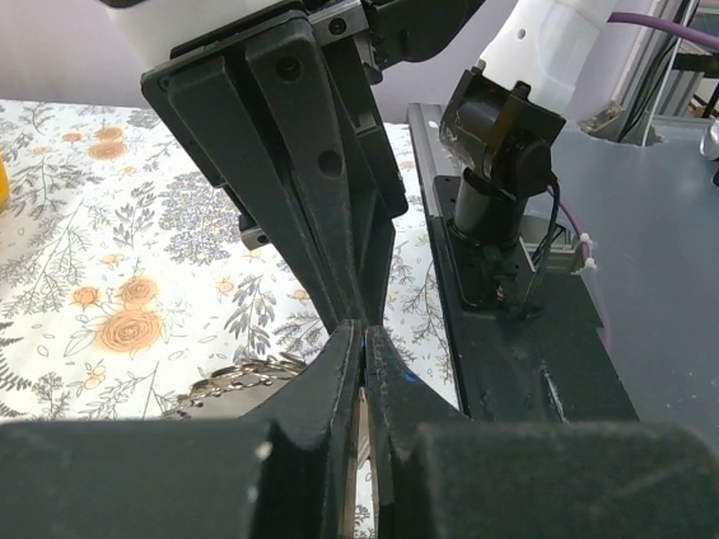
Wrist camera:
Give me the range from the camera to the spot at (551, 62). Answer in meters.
Close to 0.347 m.

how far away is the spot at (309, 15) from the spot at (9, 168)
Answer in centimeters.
48.9 cm or so.

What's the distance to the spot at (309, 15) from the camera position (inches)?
Depth: 6.5 in.

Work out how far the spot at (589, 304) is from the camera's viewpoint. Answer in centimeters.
It's about 41.7 cm away.

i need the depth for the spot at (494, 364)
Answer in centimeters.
36.6 cm or so.

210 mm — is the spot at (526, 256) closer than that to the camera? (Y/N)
N

